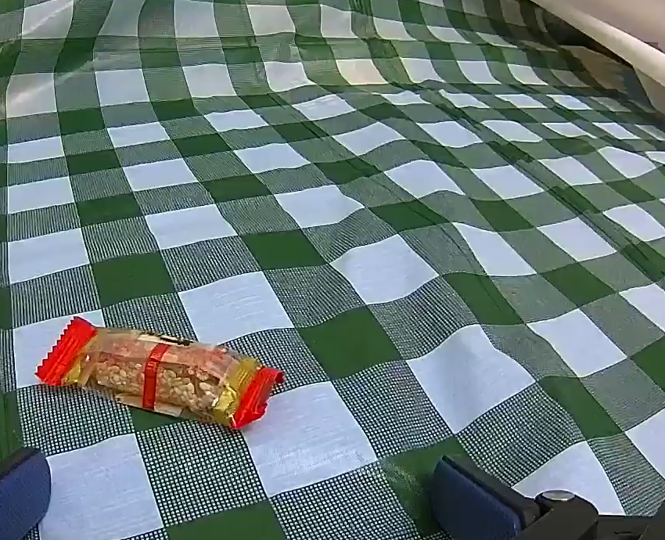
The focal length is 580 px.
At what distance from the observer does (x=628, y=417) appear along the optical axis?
16.9 cm

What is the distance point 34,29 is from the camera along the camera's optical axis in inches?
12.12

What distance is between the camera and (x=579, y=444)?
0.151m

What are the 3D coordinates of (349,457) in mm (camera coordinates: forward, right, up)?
(147, 5, -48)

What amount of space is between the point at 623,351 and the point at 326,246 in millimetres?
122

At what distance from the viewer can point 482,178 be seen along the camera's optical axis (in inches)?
11.92

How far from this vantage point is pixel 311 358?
177 mm

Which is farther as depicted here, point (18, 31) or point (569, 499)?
point (18, 31)

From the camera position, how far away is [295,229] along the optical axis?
239 mm

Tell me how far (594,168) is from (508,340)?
0.675ft

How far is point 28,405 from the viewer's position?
14.7 centimetres

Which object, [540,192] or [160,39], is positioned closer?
[540,192]

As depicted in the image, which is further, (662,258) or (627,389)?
(662,258)

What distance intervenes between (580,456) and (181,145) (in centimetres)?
24.7

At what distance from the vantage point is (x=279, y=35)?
0.416 metres

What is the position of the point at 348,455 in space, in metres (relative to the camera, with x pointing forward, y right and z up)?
(0.147, 0.005, -0.048)

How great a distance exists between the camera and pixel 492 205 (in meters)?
0.278

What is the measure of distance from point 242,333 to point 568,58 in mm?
523

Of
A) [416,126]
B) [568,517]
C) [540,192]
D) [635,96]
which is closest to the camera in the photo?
[568,517]

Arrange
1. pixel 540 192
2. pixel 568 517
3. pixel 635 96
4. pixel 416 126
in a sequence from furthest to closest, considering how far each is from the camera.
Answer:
pixel 635 96
pixel 416 126
pixel 540 192
pixel 568 517

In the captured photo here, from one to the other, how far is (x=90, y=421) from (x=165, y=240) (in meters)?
0.094

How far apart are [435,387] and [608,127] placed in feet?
1.150

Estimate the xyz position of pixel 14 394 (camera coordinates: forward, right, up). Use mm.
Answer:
(150, -92, -35)
